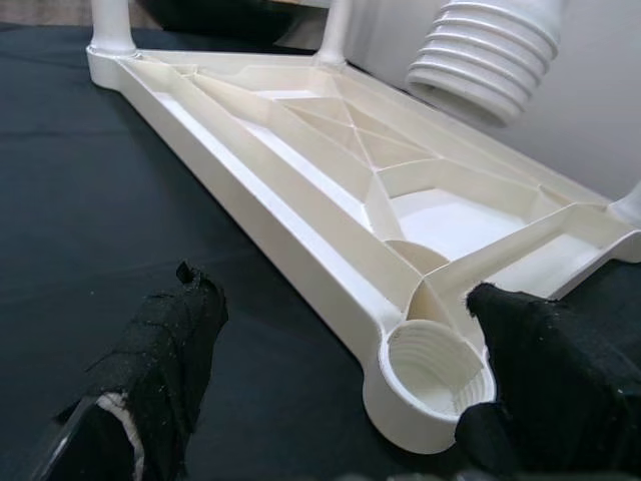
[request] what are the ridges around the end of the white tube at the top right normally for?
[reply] They're screw threads, normally used to twist the tube into a matching threaded hole.
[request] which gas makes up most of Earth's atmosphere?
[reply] Nitrogen
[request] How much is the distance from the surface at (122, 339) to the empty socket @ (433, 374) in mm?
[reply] 168
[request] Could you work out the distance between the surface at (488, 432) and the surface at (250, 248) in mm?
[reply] 215
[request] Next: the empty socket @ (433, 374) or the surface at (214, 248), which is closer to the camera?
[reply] empty socket @ (433, 374)
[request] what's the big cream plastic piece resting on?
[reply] It's resting on a flat black surface.
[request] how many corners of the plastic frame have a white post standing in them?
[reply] Three corners have a white post in them.
